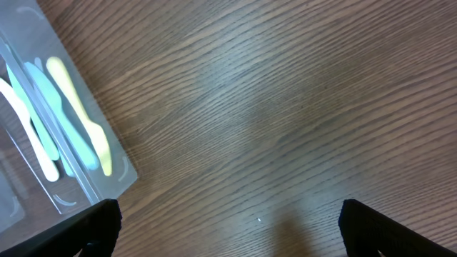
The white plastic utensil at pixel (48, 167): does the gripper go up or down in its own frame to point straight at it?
For pointing at the white plastic utensil at pixel (48, 167), the required vertical shift in the end effector's frame is down.
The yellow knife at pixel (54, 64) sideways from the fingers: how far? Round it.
Just about 23 cm to the left.
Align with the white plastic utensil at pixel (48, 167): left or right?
Pretty sure it's left.
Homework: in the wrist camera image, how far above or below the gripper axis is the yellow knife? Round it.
That's 2 cm up, gripper frame.
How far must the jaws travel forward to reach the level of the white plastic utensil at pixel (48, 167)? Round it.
The white plastic utensil at pixel (48, 167) is 21 cm ahead.
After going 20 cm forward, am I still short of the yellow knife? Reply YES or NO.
YES
